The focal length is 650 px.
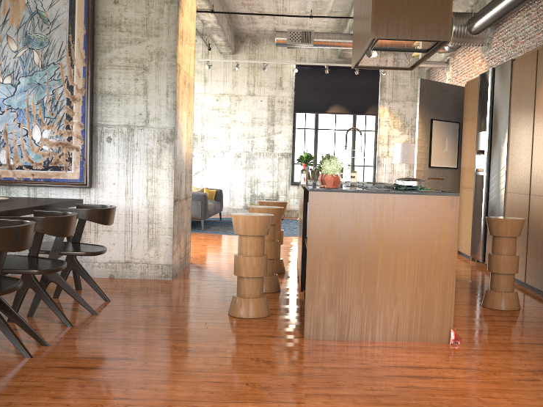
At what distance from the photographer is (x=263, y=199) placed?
18.6 meters

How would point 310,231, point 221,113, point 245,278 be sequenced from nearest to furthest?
1. point 310,231
2. point 245,278
3. point 221,113

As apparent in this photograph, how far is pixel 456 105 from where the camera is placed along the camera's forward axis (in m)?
12.4

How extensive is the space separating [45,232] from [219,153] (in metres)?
14.2

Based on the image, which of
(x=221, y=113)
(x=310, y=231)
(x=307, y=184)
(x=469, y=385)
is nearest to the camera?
(x=469, y=385)

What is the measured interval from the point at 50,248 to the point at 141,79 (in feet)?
8.78

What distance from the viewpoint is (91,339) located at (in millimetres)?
5262

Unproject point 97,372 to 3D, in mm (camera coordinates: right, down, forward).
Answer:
(-1174, 1139, 4438)

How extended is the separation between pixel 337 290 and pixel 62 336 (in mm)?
2270

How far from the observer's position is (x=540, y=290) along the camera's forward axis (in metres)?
7.59

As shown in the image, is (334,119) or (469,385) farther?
(334,119)

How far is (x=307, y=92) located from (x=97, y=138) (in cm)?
1167

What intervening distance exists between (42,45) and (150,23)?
1.30 metres

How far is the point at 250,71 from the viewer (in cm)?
1898

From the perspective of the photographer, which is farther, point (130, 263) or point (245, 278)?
point (130, 263)

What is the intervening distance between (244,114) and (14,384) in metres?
15.4

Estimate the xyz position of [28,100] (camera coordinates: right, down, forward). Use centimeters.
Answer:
(-289, -123, 793)

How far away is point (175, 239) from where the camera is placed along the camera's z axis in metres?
8.19

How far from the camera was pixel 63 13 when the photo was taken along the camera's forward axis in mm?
7866

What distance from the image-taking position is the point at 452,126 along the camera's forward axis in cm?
1230

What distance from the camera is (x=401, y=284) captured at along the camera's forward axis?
17.6 ft

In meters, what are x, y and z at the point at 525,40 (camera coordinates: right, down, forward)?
(4.31, -2.76, 10.85)

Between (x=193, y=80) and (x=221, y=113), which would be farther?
(x=221, y=113)
